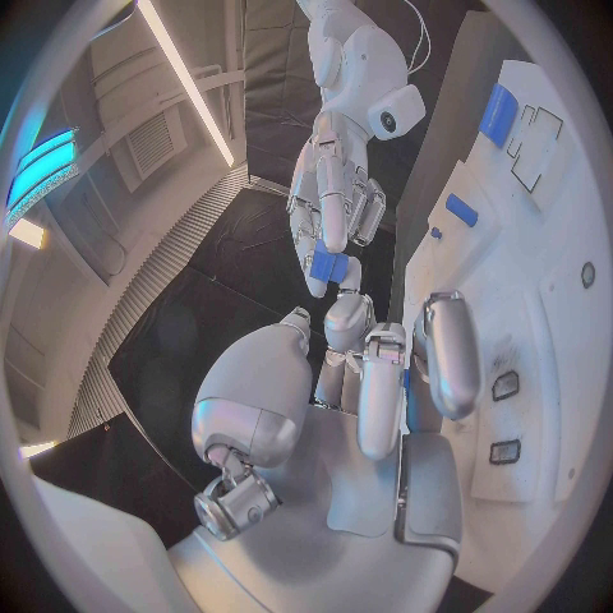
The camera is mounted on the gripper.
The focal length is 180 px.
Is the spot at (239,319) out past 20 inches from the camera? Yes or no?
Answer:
Yes.
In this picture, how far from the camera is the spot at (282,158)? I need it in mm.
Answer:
Approx. 1019 millimetres.
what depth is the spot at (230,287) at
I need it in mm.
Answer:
Approx. 883 millimetres.
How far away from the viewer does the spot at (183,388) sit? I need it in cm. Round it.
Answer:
Approx. 63 centimetres.
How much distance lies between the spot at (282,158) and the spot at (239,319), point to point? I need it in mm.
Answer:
Approx. 902 millimetres.
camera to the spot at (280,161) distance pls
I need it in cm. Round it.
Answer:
Approx. 104 centimetres.
